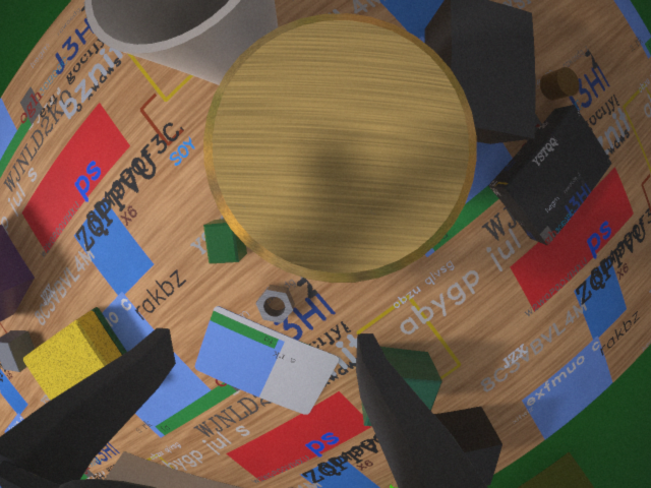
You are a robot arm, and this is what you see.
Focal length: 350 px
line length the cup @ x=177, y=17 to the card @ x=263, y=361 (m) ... 0.206
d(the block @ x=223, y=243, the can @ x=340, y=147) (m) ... 0.115
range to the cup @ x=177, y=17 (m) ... 0.135
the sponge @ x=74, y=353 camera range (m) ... 0.193
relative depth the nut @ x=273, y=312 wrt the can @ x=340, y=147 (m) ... 0.122
